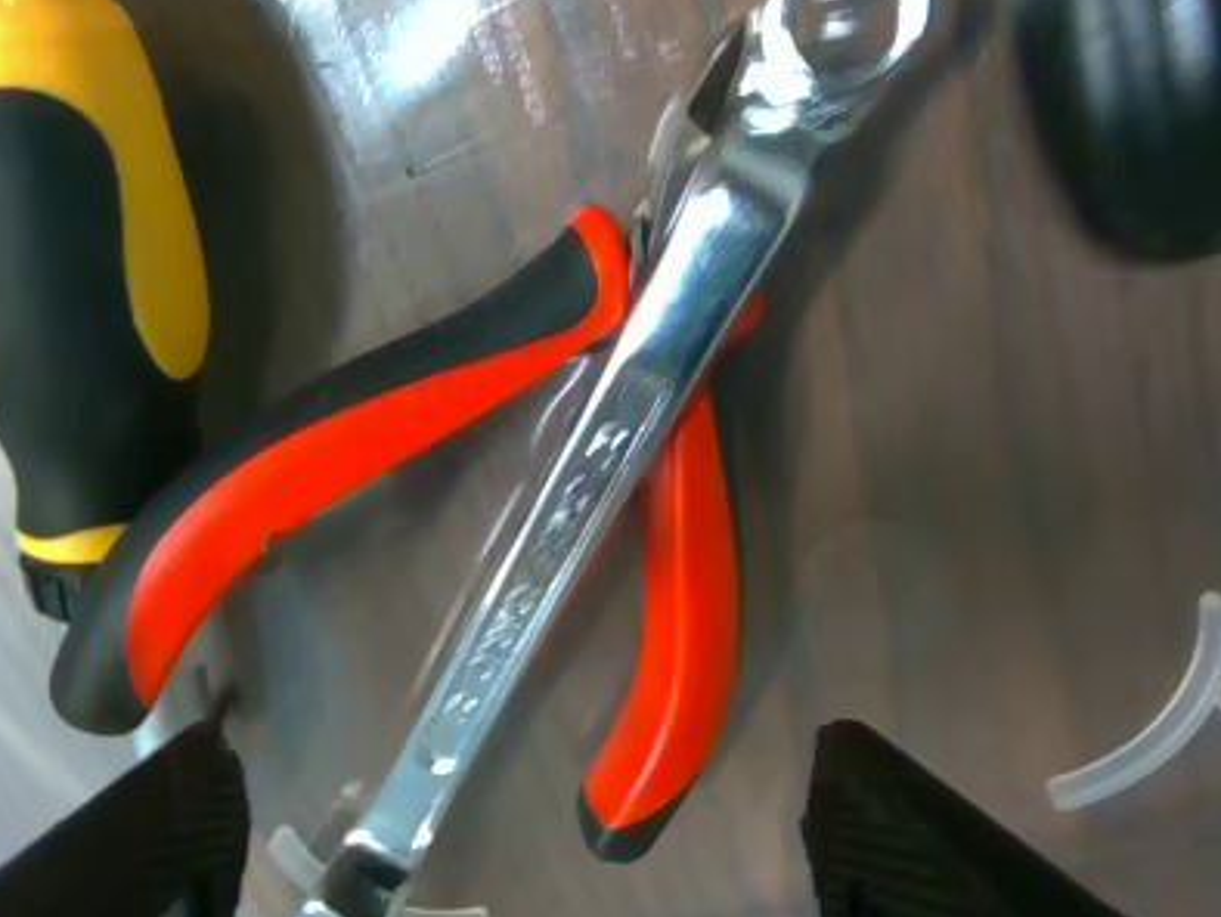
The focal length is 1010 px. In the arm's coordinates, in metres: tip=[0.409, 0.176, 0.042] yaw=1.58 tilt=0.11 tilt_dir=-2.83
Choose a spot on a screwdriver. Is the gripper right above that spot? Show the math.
Screwdriver: pixel (51, 233)
Going straight down, the gripper lands at: (531, 614)
Error right in the picture ≈ -0.049 m
Error up in the picture ≈ 0.049 m
Picture right, in the arm's axes = (cos(yaw), sin(yaw)) = (cos(1.58), sin(1.58)) = (-0.009, 1.000)
Picture up, in the arm's axes = (-sin(yaw), cos(yaw)) = (-1.000, -0.009)
Move = error right × picture right + error up × picture up = -0.049 × (-0.009, 1.000) + 0.049 × (-1.000, -0.009) = (-0.049, -0.049) m
New position = tip + move = (0.409, 0.176) + (-0.049, -0.049) = (0.360, 0.127) m
Length of the move = √((-0.049)² + (-0.049)²) = 0.069 m
Lined up (within 0.02 m)? 0.069 ≥ 0.02, so no
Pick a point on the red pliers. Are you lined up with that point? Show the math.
Red pliers: pixel (438, 379)
Going straight down, the gripper lands at: (531, 614)
Error right in the picture ≈ -0.010 m
Error up in the picture ≈ 0.034 m
Picture right, in the arm's axes = (cos(yaw), sin(yaw)) = (cos(1.58), sin(1.58)) = (-0.009, 1.000)
Picture up, in the arm's axes = (-sin(yaw), cos(yaw)) = (-1.000, -0.009)
Move = error right × picture right + error up × picture up = -0.010 × (-0.009, 1.000) + 0.034 × (-1.000, -0.009) = (-0.034, -0.010) m
New position = tip + move = (0.409, 0.176) + (-0.034, -0.010) = (0.375, 0.166) m
Length of the move = √((-0.034)² + (-0.010)²) = 0.035 m
Lined up (within 0.02 m)? 0.035 ≥ 0.02, so no
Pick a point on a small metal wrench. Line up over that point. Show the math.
Small metal wrench: pixel (816, 54)
Going straight down, the gripper lands at: (531, 614)
Error right in the picture ≈ 0.031 m
Error up in the picture ≈ 0.068 m
Picture right, in the arm's axes = (cos(yaw), sin(yaw)) = (cos(1.58), sin(1.58)) = (-0.009, 1.000)
Picture up, in the arm's axes = (-sin(yaw), cos(yaw)) = (-1.000, -0.009)
Move = error right × picture right + error up × picture up = 0.031 × (-0.009, 1.000) + 0.068 × (-1.000, -0.009) = (-0.068, 0.030) m
New position = tip + move = (0.409, 0.176) + (-0.068, 0.030) = (0.341, 0.206) m
Length of the move = √((-0.068)² + 0.030²) = 0.074 m
Already lined up (within 0.02 m)? 0.074 ≥ 0.02, so no
